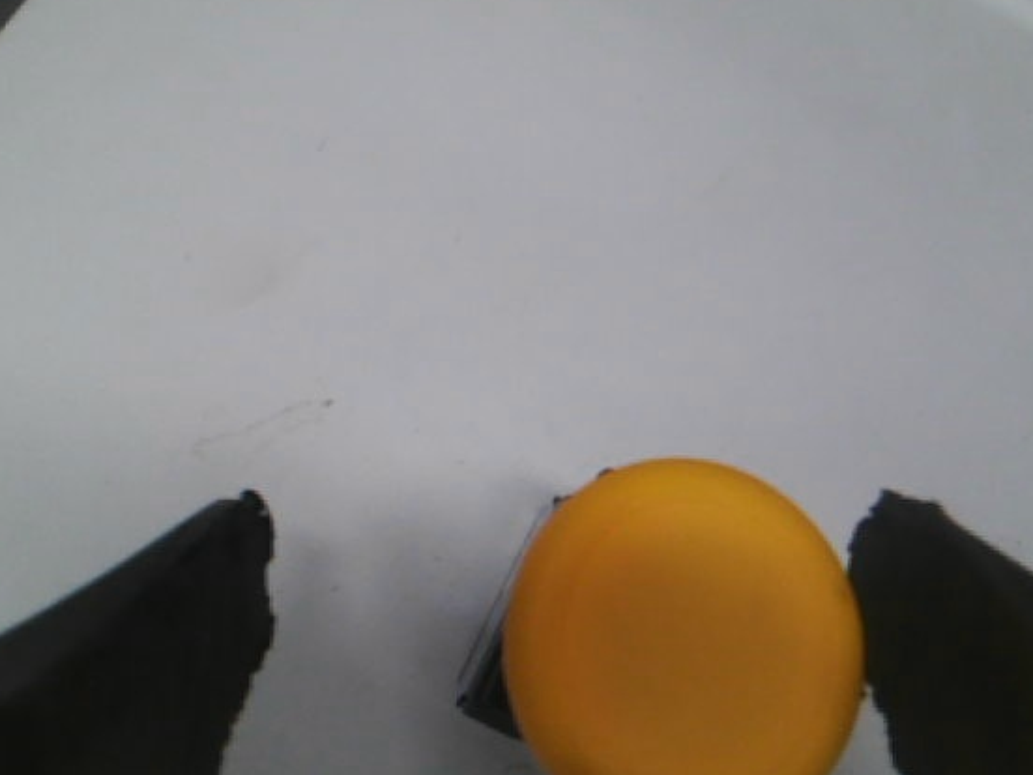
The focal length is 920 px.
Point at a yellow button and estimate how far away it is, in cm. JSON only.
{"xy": [683, 652], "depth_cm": 9.4}
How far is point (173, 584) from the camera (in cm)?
8.9
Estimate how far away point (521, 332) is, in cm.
18.1
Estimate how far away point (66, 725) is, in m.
0.07
